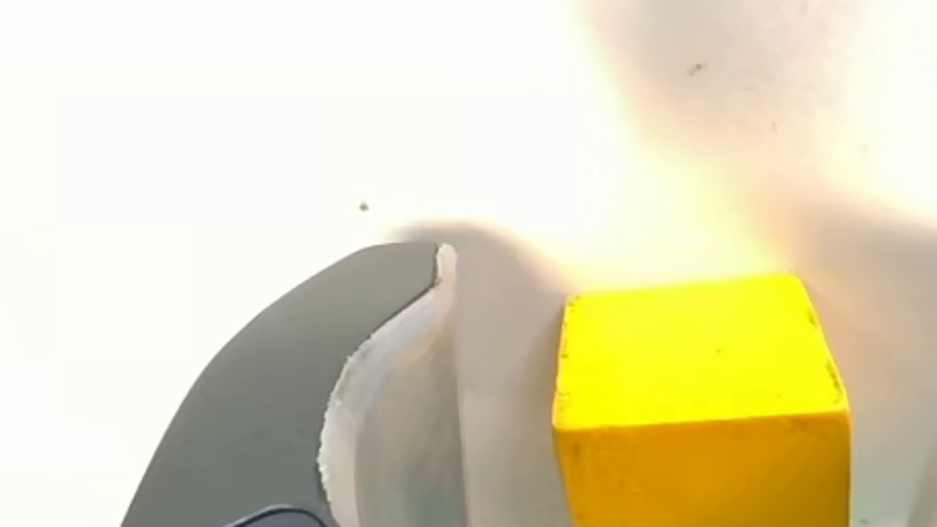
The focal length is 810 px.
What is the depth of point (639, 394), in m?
0.117
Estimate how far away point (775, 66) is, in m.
0.122
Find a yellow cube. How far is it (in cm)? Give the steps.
Position in the image: (705, 427)
Opposite edges: (559, 452), (848, 423)
Apparent size = √((848 − 559)² + (452 − 423)²) = 290 px
Actual size ≈ 3.9 cm
Depth = focal length × actual size ÷ apparent size = 810 × 3.9 ÷ 290 = 10.9 cm
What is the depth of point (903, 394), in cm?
14.4
